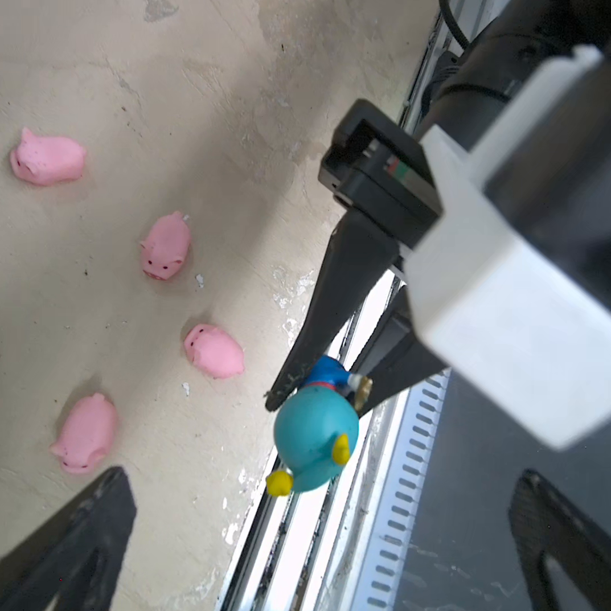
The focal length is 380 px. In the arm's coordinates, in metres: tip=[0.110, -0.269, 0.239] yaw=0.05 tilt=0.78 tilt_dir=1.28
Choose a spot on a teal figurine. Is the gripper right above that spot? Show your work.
Teal figurine: pixel (314, 434)
Spot straight below the gripper: (294, 469)
Error right in the image ≈ 0.005 m
Error up in the image ≈ 0.011 m
Image right, in the arm's axes = (cos(yaw), sin(yaw)) = (cos(0.05), sin(0.05)) = (0.999, 0.050)
Image up, in the arm's axes = (-sin(yaw), cos(yaw)) = (-0.050, 0.999)
Move = error right × image right + error up × image up = 0.005 × (0.999, 0.050) + 0.011 × (-0.050, 0.999) = (0.004, 0.011) m
New position = tip + move = (0.110, -0.269) + (0.004, 0.011) = (0.114, -0.258) m
Length of the move = √(0.004² + 0.011²) = 0.012 m
Lined up (within 0.02 m)? 0.012 < 0.02, so yes
